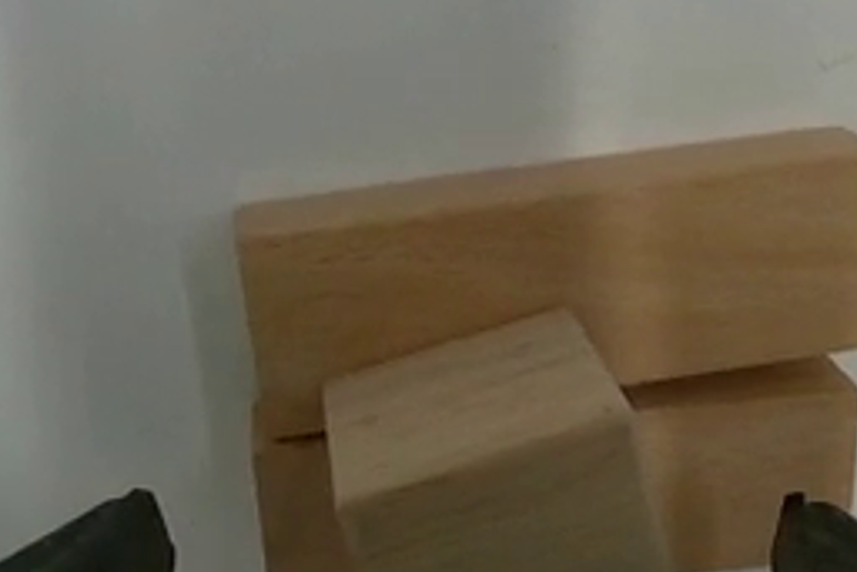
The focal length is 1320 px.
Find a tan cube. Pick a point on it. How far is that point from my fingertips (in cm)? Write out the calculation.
Where the fingertips would meet: pixel (465, 536), depth: about 14.9 cm
Tan cube: pixel (500, 523), depth: about 12.6 cm
Ahead = object depth - fingertip depth = 12.6 - 14.9 = -2.3 cm
Right of the fingertips: about 0.4 cm
Down from the fingertips: about -0.4 cm
Total distance = sqrt(ahead^2 + right^2 + down^2) = sqrt((-2.3)^2 + 0.4^2 + (-0.4)^2) = 2.4 cm
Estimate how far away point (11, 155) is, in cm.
14.5
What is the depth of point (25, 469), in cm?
15.9
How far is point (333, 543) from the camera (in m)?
0.156
